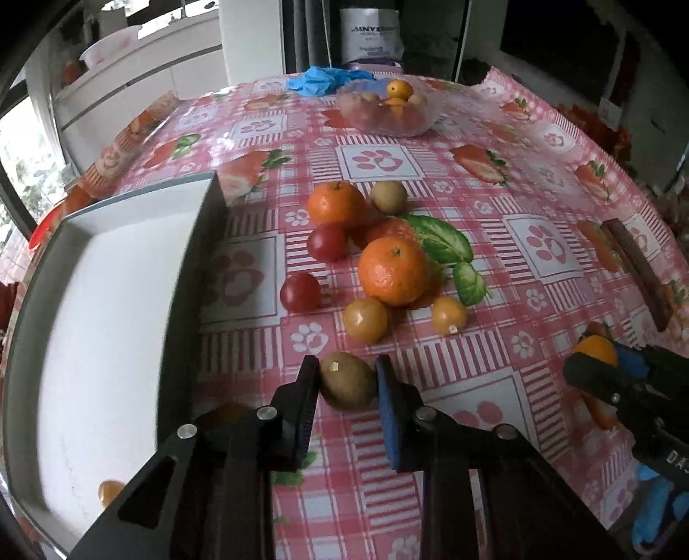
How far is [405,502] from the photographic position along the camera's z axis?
9.7cm

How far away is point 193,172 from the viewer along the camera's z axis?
23.2cm

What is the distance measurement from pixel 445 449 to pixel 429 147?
29.6cm

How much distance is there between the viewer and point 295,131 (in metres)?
0.272

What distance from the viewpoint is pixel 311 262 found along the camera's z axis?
0.168 m

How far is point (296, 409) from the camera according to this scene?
8.3 cm

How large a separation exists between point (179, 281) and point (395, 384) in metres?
0.116

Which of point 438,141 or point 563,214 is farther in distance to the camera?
point 438,141

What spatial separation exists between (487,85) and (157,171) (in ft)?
2.411

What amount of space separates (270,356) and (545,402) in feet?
0.547

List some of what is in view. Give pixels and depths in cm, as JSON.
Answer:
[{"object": "brown kiwi", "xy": [347, 381], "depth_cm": 10.5}]

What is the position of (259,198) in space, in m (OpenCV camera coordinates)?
(-0.074, -0.080, 0.203)

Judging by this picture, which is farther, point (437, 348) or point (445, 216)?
point (445, 216)

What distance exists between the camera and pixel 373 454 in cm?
11.1

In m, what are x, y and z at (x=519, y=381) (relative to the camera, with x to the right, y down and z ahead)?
(0.103, 0.052, 0.128)

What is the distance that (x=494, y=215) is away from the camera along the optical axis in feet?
0.663

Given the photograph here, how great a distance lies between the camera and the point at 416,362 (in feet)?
0.446

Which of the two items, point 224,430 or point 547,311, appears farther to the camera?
point 547,311
